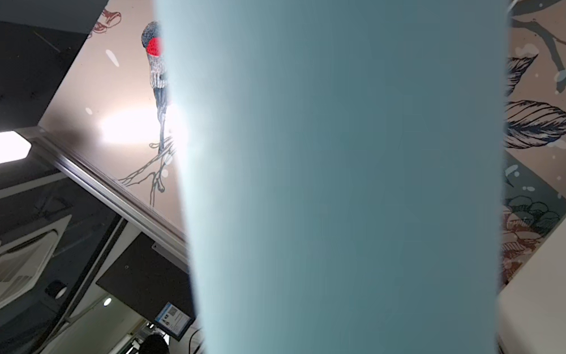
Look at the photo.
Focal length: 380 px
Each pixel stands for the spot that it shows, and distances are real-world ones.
> Please estimate how far the spot at x=59, y=166 lies from the spot at x=561, y=120. Reply in plain English.
The straight-line distance between the spot at x=59, y=166 and the spot at x=561, y=120 is 1014 mm.
> Find the difference in distance from the camera, the spot at x=167, y=288 versus the spot at x=0, y=163. Reply in plain English.
Relative to the camera, the spot at x=167, y=288 is deeper than the spot at x=0, y=163 by 257 mm.
> Of the two, the spot at x=167, y=254 and the spot at x=561, y=75, which is closest to the camera? Reply in plain English.
Weighing the spot at x=167, y=254 against the spot at x=561, y=75 for camera distance, the nearer is the spot at x=561, y=75.
> Would you say the spot at x=561, y=120 lies more than 1000 mm from where the camera is? Return a boolean.
False
> Could you check which is nearer to the camera, the spot at x=527, y=267 or the spot at x=59, y=166? Reply in plain English.
In the depth comparison of the spot at x=527, y=267 and the spot at x=59, y=166, the closer one is the spot at x=527, y=267.
